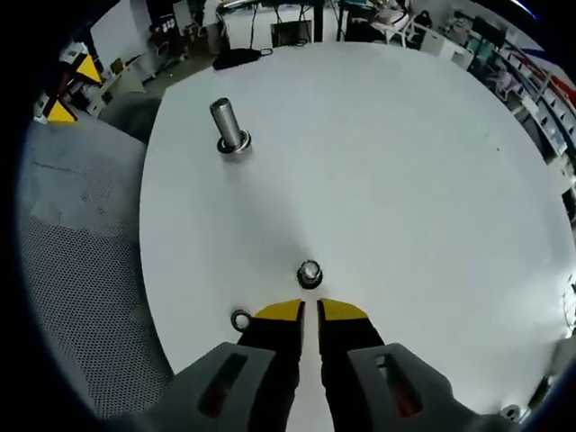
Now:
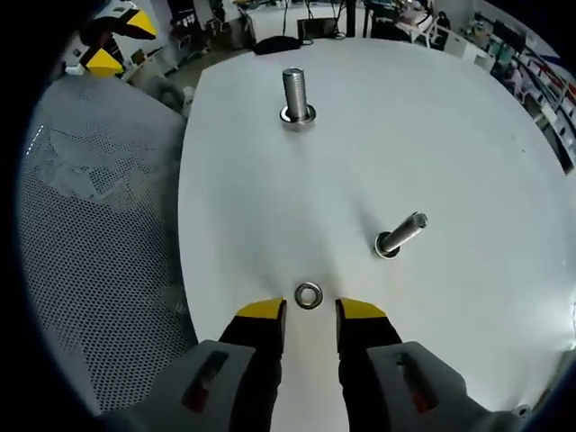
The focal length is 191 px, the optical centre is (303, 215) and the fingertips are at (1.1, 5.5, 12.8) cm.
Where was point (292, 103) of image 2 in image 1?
[225, 133]
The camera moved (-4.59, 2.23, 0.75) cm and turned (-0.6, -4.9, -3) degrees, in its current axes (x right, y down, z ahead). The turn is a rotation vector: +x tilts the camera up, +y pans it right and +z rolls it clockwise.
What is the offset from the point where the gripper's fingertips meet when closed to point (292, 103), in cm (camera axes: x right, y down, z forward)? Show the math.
Same point in image 1: (225, 133)
Lens distortion: too large to triangulate
Estimated depth: about 15.7 cm
Right of the camera: about -1.1 cm
Down from the camera: about -10.6 cm
From the fingertips = (right, down, depth) - fingertips = (-1.1, -10.6, 15.7) - (1.1, 5.5, 12.8) = (-2.2, -16.1, 2.9) cm
Is that point where the fingertips would close? no
